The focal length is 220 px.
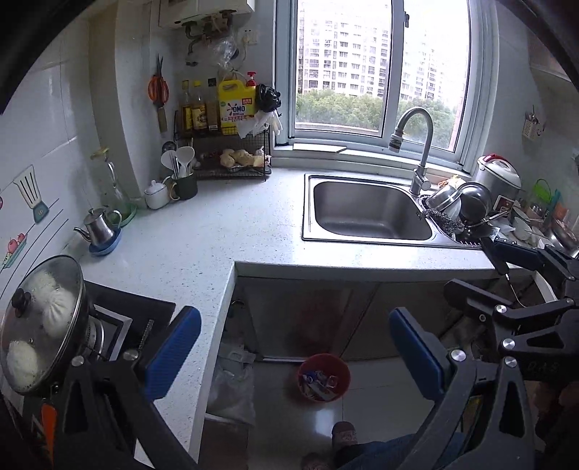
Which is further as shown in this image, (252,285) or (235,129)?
(235,129)

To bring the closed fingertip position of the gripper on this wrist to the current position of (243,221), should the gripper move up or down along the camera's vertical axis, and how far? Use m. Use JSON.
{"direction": "up", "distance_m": 0.097}

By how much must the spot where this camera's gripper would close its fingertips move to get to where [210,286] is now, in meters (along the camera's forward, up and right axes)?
(0.317, -0.060, -0.176)

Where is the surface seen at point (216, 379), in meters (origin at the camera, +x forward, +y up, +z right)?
(0.597, -0.449, -0.252)

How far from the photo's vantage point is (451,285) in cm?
11.5

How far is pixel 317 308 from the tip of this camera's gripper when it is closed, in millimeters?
551

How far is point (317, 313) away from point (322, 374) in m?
0.467

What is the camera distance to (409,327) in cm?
8.7

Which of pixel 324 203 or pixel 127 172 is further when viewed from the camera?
pixel 324 203

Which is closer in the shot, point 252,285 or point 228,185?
point 252,285

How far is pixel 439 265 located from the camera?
0.497 metres

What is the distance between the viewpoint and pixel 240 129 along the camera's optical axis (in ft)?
2.319

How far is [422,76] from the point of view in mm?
694

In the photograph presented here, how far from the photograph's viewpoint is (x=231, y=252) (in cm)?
52.9

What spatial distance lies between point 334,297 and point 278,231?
242 mm

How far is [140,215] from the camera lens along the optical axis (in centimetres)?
65.2

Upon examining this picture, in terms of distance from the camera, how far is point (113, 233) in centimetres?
53.0

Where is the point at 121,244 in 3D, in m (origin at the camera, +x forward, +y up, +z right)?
(0.538, -0.004, -0.534)

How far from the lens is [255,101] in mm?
685

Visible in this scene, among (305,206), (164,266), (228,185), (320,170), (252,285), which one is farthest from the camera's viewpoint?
(320,170)

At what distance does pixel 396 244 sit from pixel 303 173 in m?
0.504

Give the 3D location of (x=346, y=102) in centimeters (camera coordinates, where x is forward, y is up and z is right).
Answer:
(84.2, 64.2, 24.5)

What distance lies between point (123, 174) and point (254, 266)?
0.607 meters

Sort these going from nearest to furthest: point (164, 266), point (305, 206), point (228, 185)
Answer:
point (164, 266) → point (305, 206) → point (228, 185)

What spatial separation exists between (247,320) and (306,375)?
458 millimetres

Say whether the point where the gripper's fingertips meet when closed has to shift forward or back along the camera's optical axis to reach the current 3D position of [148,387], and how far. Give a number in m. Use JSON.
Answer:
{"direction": "back", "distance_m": 0.076}

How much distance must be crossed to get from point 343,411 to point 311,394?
230mm
